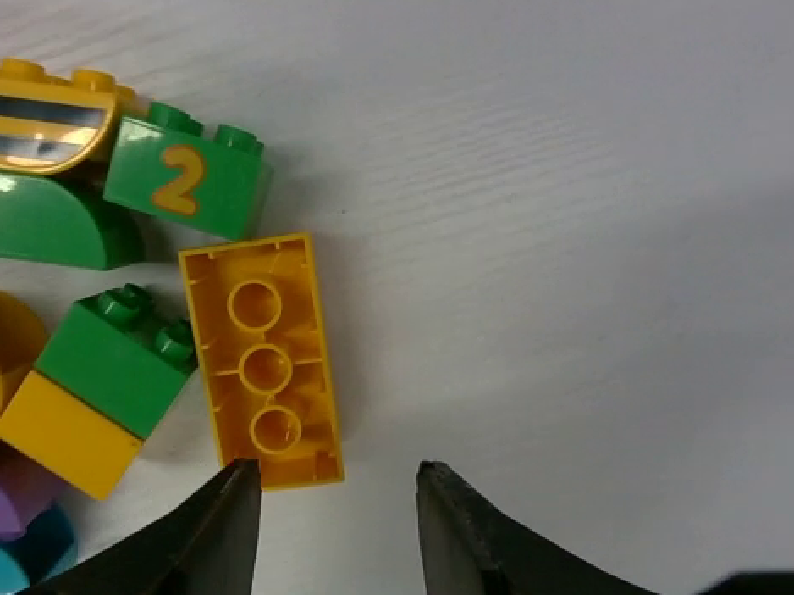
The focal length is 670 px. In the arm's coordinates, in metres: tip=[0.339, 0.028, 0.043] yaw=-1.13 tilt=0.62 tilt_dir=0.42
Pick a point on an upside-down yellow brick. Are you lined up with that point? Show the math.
Upside-down yellow brick: pixel (263, 360)
Spot straight below the gripper: (336, 442)
Gap right in the picture ≈ -0.019 m
Gap up in the picture ≈ 0.021 m
Picture right, in the arm's axes = (cos(yaw), sin(yaw)) = (cos(-1.13), sin(-1.13)) = (0.427, -0.904)
Picture up, in the arm's axes = (-sin(yaw), cos(yaw)) = (0.904, 0.427)
Move = gap right · picture right + gap up · picture up = -0.019 · (0.427, -0.904) + 0.021 · (0.904, 0.427) = (0.011, 0.026) m
Target = tip + move = (0.339, 0.028) + (0.011, 0.026) = (0.350, 0.054) m
Distance to move = √(0.011² + 0.026²) = 0.028 m
Lined up (within 0.02 m)? 0.028 ≥ 0.02, so no
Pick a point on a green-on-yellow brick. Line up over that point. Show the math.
Green-on-yellow brick: pixel (107, 392)
Spot straight below the gripper: (336, 442)
Gap right in the picture ≈ -0.054 m
Gap up in the picture ≈ 0.017 m
Picture right, in the arm's axes = (cos(yaw), sin(yaw)) = (cos(-1.13), sin(-1.13)) = (0.427, -0.904)
Picture up, in the arm's axes = (-sin(yaw), cos(yaw)) = (0.904, 0.427)
Move = gap right · picture right + gap up · picture up = -0.054 · (0.427, -0.904) + 0.017 · (0.904, 0.427) = (-0.008, 0.056) m
Target = tip + move = (0.339, 0.028) + (-0.008, 0.056) = (0.331, 0.084) m
Distance to move = √((-0.008)² + 0.056²) = 0.057 m
Lined up before the move (within 0.02 m)? 0.057 ≥ 0.02, so no
